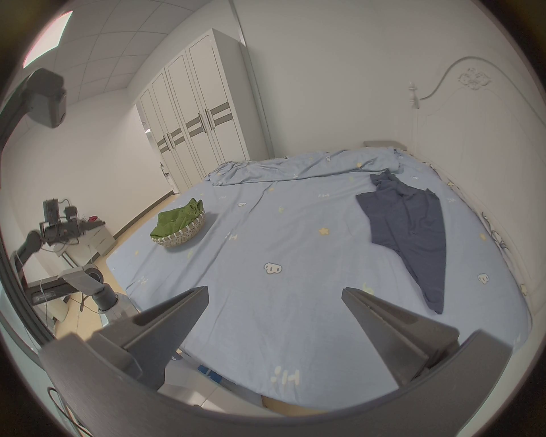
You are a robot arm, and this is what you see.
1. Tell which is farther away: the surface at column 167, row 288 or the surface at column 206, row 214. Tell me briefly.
Looks like the surface at column 206, row 214.
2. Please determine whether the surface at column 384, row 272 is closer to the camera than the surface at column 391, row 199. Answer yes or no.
yes
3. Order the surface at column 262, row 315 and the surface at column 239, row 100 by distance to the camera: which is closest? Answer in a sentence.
The surface at column 262, row 315 is closer.
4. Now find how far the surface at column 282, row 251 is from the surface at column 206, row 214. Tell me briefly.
~51.9 centimetres
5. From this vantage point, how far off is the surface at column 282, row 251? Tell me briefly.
Approximately 43.1 centimetres.
